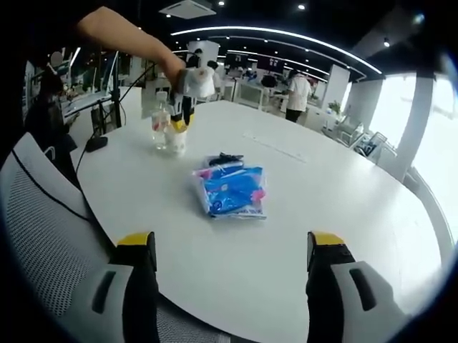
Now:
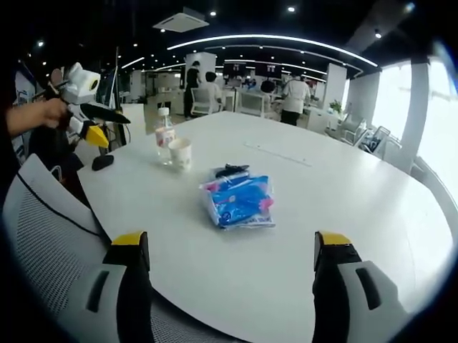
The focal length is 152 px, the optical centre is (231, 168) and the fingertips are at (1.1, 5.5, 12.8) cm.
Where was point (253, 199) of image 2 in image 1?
[246, 190]
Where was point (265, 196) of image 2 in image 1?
[257, 188]
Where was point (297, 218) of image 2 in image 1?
[289, 212]
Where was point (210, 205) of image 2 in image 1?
[201, 192]
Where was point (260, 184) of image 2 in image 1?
[254, 175]
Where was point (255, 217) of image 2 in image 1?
[247, 208]
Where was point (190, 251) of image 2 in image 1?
[180, 239]
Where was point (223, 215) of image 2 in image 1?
[214, 203]
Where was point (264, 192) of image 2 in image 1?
[257, 183]
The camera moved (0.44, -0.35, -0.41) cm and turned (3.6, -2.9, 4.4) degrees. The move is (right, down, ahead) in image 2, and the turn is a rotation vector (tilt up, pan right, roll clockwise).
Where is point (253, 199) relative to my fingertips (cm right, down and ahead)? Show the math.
Match in image 1: (246, 190)
Lens distortion: small
Corrected for the turn = (246, 190) rotated by (-3.6, 2.9, -4.4) degrees = (256, 198)
Shift in x = 256 − 253 = 3 px, too small to triangulate
Depth by eye ≈ 30.3 cm
Right of the camera ≈ 4.6 cm
Down from the camera ≈ 6.4 cm
Offset = (right, down, depth) − fingertips = (4.6, 6.4, 30.3) − (1.1, 5.5, 12.8) = (3.5, 0.9, 17.5) cm
Would closing now pinch that exact spot? no
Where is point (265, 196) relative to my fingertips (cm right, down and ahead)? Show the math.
Match in image 1: (257, 188)
Lens distortion: small
Corrected for the turn = (257, 188) rotated by (-3.6, 2.9, -4.4) degrees = (267, 196)
Shift in x = 267 − 265 = 2 px, too small to triangulate
Depth by eye ≈ 31.0 cm
Right of the camera ≈ 7.1 cm
Down from the camera ≈ 6.0 cm
Offset = (right, down, depth) − fingertips = (7.1, 6.0, 31.0) − (1.1, 5.5, 12.8) = (6.0, 0.5, 18.2) cm
Would closing now pinch that exact spot? no
